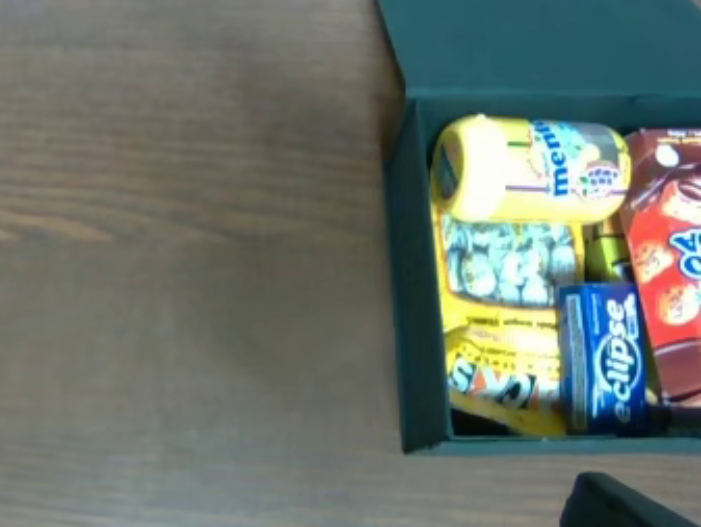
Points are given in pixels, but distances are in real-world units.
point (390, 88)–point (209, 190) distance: 141 millimeters
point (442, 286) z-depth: 385 millimeters
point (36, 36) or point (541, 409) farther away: point (36, 36)
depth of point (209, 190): 420 millimeters
